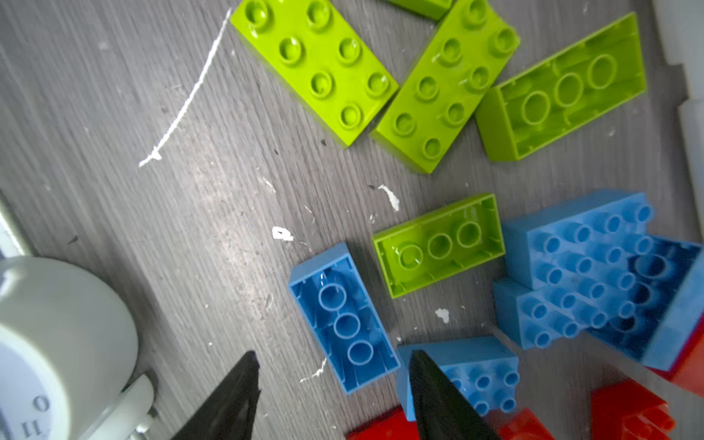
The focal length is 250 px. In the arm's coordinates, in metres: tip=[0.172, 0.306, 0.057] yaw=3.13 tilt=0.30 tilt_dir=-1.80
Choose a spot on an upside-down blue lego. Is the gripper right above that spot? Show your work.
Upside-down blue lego: at (343, 316)
Spot straight below the gripper: (331, 325)
Error right in the picture ≈ 0.006 m
Error up in the picture ≈ 0.005 m
Picture right, in the arm's axes = (cos(yaw), sin(yaw)) = (cos(3.13), sin(3.13)) = (-1.000, 0.012)
Picture up, in the arm's axes = (-sin(yaw), cos(yaw)) = (-0.012, -1.000)
Move = error right × picture right + error up × picture up = 0.006 × (-1.000, 0.012) + 0.005 × (-0.012, -1.000) = (-0.006, -0.005) m
Goal = tip + move = (0.172, 0.306) + (-0.006, -0.005) = (0.166, 0.301) m
Distance to move = √((-0.006)² + (-0.005)²) = 0.008 m
Lined up (within 0.02 m)? 0.008 < 0.02, so yes
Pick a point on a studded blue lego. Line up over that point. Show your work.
Studded blue lego: at (479, 365)
Spot straight below the gripper: (331, 325)
Error right in the picture ≈ 0.081 m
Error up in the picture ≈ -0.029 m
Picture right, in the arm's axes = (cos(yaw), sin(yaw)) = (cos(3.13), sin(3.13)) = (-1.000, 0.012)
Picture up, in the arm's axes = (-sin(yaw), cos(yaw)) = (-0.012, -1.000)
Move = error right × picture right + error up × picture up = 0.081 × (-1.000, 0.012) + (-0.029) × (-0.012, -1.000) = (-0.081, 0.030) m
Goal = tip + move = (0.172, 0.306) + (-0.081, 0.030) = (0.091, 0.336) m
Distance to move = √((-0.081)² + 0.030²) = 0.086 m
Lined up already (within 0.02 m)? 0.086 ≥ 0.02, so no
